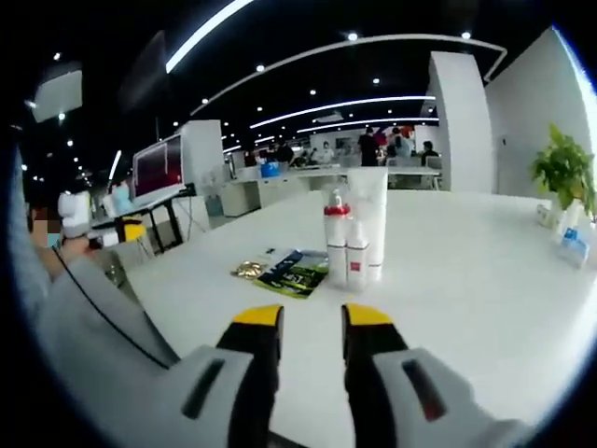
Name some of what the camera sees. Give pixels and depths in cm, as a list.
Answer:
- smaller white bottle (356, 265): 27.2 cm
- tall white tube (370, 219): 27.7 cm
- white table (466, 280): 24.9 cm

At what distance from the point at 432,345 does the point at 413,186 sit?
332.5 cm

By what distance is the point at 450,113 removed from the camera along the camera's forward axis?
1.756 m

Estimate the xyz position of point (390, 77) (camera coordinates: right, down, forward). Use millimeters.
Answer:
(1699, -2986, 3038)

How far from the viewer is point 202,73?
233.0 centimetres

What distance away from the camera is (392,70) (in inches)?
108.13

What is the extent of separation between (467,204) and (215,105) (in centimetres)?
529.4

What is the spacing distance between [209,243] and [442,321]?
0.638 metres

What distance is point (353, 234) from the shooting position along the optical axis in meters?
0.265

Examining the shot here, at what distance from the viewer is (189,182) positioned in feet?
13.826

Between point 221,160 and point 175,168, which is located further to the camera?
point 221,160

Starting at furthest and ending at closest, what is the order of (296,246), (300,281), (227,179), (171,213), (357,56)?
(227,179) > (357,56) > (171,213) > (296,246) > (300,281)

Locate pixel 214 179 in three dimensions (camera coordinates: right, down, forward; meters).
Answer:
(-2.230, -0.927, 4.131)

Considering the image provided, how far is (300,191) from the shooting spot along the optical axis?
9.734 ft

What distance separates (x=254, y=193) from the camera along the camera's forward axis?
4.059 meters

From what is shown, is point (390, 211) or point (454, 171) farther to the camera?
point (454, 171)

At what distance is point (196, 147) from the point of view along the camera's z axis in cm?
398.8

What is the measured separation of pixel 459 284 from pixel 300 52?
3.366m
